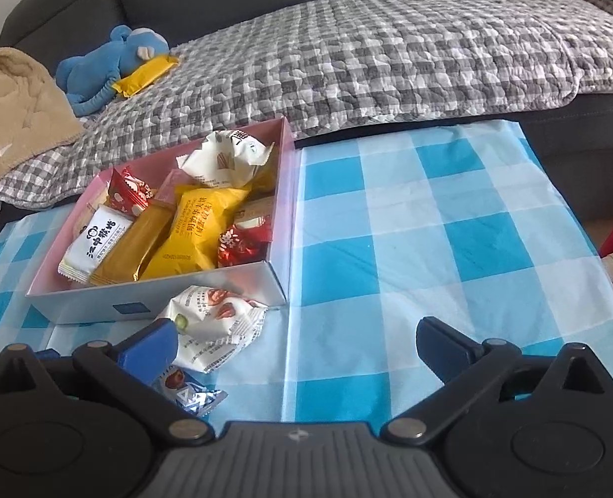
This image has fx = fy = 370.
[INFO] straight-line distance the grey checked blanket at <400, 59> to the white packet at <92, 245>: 36.6 cm
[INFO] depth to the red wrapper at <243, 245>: 24.7 cm
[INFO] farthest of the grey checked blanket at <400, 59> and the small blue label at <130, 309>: the grey checked blanket
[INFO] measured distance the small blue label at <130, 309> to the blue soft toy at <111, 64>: 62.5 cm
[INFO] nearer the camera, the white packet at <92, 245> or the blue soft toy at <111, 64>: the white packet
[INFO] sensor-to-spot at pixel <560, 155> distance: 40.3 cm
